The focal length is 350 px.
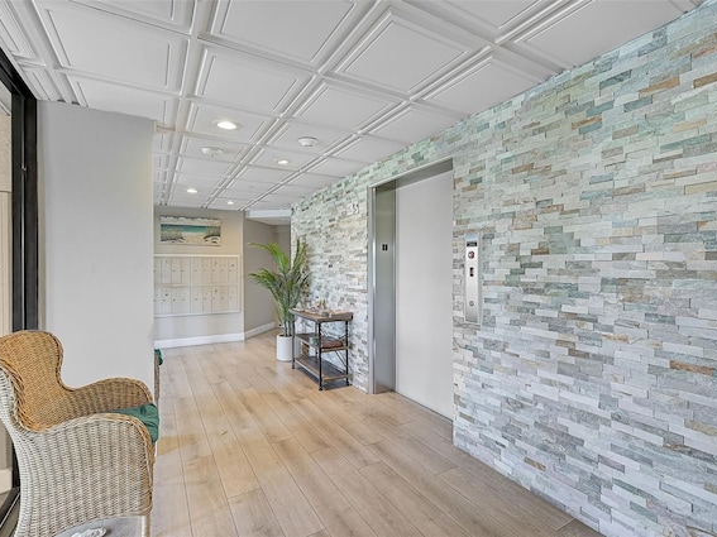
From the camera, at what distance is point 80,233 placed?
2347 mm

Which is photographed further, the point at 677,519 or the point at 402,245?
the point at 402,245

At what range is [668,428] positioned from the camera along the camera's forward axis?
163 cm

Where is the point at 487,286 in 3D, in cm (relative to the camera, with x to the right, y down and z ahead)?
(89, 12, 248)

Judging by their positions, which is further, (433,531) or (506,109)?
(506,109)

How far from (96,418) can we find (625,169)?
2.69m

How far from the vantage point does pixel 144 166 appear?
2553mm

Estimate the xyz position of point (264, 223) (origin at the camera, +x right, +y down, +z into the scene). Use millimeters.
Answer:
(-2031, -980, 7562)

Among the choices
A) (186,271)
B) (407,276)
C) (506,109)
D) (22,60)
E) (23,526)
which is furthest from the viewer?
(186,271)

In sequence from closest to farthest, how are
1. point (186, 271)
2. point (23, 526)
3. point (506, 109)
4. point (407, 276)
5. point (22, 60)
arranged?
point (23, 526) → point (22, 60) → point (506, 109) → point (407, 276) → point (186, 271)

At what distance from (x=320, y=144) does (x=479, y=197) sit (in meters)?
1.47

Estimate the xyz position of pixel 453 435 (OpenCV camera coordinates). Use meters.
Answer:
(0.74, 1.32, 2.82)

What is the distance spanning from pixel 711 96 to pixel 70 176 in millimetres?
3508

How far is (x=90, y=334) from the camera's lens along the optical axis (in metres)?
2.37

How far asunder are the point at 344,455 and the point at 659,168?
2.55 meters

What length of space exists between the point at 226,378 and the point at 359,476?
2.68 m

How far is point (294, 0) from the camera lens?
1424 mm

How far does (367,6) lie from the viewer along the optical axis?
1478 millimetres

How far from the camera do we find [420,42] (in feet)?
5.62

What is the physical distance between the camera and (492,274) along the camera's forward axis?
246cm

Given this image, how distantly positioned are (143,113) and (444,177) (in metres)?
2.49

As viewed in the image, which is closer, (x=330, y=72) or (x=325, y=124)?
(x=330, y=72)

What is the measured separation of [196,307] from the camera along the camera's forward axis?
624 cm
